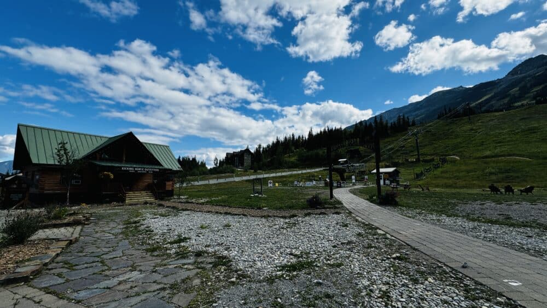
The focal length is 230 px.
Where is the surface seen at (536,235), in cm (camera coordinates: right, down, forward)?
(926, 287, 816)

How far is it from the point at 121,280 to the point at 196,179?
5638cm

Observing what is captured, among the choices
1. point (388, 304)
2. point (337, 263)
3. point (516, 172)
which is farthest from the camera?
point (516, 172)

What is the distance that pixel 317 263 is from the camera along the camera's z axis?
228 inches

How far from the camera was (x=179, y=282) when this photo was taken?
16.2 feet

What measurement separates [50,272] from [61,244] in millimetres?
2587

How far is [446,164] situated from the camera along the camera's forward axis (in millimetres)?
58656

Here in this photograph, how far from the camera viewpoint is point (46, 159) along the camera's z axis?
2227 centimetres

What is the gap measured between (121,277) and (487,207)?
19779 millimetres

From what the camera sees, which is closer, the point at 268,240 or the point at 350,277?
the point at 350,277

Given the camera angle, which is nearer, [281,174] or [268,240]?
[268,240]

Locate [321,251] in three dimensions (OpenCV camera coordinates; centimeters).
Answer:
(141, 285, 673)

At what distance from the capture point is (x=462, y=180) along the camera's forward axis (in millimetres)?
39344

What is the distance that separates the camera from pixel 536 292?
4012mm

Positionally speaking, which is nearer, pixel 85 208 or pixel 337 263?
pixel 337 263

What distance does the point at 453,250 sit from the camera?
6.45 m

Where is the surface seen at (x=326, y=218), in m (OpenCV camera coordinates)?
(2.87, 3.44, 12.45)

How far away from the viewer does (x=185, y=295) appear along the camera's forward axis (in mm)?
4324

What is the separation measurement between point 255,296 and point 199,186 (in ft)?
160

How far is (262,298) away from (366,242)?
475cm

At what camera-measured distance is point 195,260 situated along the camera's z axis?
6.36m

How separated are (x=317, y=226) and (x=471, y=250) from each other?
5.33 m

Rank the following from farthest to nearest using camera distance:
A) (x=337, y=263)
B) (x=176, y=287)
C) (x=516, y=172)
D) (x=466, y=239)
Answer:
(x=516, y=172) > (x=466, y=239) > (x=337, y=263) > (x=176, y=287)
